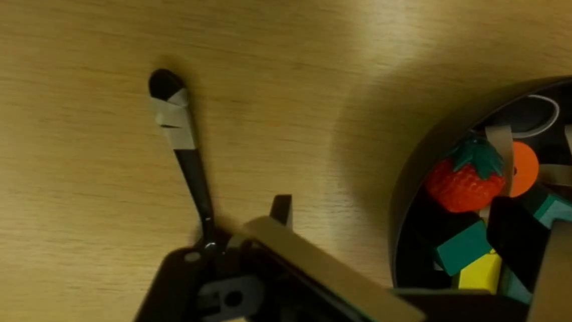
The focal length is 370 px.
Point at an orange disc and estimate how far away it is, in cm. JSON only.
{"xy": [526, 170], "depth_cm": 23.0}
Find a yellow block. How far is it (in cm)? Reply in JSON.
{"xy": [480, 273], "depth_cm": 24.5}
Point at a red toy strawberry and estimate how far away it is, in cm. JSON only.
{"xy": [466, 188], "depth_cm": 19.9}
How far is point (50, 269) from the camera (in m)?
0.233
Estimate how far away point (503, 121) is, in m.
0.228
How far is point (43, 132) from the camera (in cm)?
20.2
